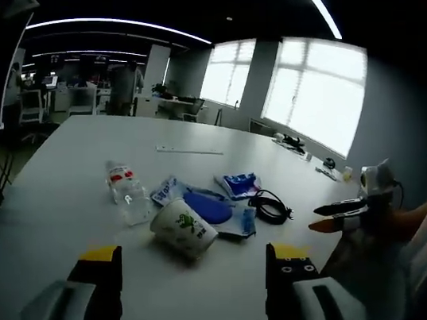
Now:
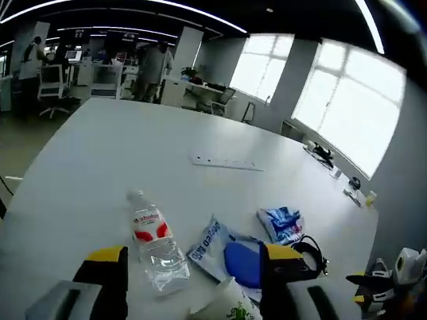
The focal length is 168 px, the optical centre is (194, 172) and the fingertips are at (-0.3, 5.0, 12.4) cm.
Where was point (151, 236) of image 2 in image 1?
[121, 176]
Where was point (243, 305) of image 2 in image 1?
[191, 214]
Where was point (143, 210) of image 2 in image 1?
[115, 166]
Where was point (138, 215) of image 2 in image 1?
[112, 169]
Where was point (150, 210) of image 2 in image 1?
[120, 166]
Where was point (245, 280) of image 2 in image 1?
[205, 217]
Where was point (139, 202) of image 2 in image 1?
[113, 164]
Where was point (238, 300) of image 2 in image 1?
[186, 210]
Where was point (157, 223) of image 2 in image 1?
[125, 170]
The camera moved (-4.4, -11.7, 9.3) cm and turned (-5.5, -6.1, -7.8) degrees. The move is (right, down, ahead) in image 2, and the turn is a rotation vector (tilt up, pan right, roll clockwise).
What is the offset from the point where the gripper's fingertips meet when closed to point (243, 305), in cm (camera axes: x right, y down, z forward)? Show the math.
In image 1: (191, 214)
Lens distortion: too large to triangulate
Depth ~ 14.4 cm
Right of the camera ~ 5.8 cm
Down from the camera ~ 15.6 cm
Offset = (right, down, depth) - fingertips = (5.8, 15.6, 14.4) - (-0.3, 5.0, 12.4) = (6.1, 10.6, 2.0) cm
Is that point where the fingertips would close? no
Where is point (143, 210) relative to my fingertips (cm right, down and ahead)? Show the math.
In image 1: (115, 166)
Lens distortion: small
Corrected for the turn = (115, 166) rotated by (5.5, 6.1, 7.8) degrees = (138, 141)
Parallax in y = 141 - 210 = -69 px
Pixels from centre = 141 - 172 = -31 px
Depth = (focal length * move down - pixels from centre * move ahead) / parallax = (168 * (-11.7) - (-31) * 9.3) / (-69) = (-1965.6 - (-288.3)) / (-69) = -1677.3 / (-69) = 24.3 cm
Right of the camera ~ -7.7 cm
Down from the camera ~ 5.7 cm
Offset = (right, down, depth) - fingertips = (-7.7, 5.7, 24.3) - (-0.3, 5.0, 12.4) = (-7.4, 0.7, 11.9) cm
Is that point where the fingertips would close? no
